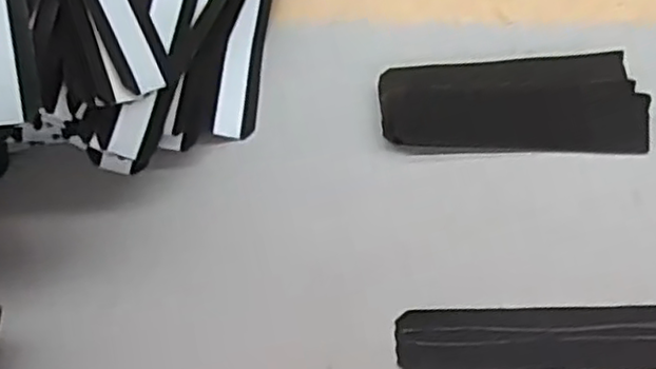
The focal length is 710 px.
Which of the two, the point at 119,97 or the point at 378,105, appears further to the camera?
the point at 378,105

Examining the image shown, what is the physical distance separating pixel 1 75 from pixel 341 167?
174 mm

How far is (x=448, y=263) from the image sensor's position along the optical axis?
1.196 feet

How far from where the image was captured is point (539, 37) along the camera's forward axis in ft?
1.380

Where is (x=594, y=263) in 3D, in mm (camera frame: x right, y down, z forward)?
(138, 41, 365)

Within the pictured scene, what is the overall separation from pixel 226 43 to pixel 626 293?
0.840 feet

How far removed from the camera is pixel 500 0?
0.440 m

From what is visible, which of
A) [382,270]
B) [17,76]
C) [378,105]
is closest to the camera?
[17,76]

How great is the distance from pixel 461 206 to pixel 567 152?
0.227ft

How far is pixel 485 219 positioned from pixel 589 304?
0.066m

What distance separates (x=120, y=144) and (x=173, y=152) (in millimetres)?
32

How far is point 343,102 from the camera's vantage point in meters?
0.403

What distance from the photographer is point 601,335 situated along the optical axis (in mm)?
349

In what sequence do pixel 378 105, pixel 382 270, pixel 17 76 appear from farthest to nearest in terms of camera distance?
pixel 378 105 → pixel 382 270 → pixel 17 76

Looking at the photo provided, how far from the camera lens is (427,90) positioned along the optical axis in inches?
15.82

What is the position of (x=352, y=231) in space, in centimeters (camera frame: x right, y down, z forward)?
(1.3, 2.5, 37.3)

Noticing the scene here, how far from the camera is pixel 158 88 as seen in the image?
0.367 metres

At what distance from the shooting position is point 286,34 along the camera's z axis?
425 mm

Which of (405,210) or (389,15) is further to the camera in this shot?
(389,15)

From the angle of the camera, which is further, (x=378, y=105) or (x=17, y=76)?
(x=378, y=105)

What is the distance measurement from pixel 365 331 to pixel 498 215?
96mm

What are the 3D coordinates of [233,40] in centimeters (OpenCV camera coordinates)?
(-5.5, -8.4, 41.1)

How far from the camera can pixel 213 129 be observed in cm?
39.4
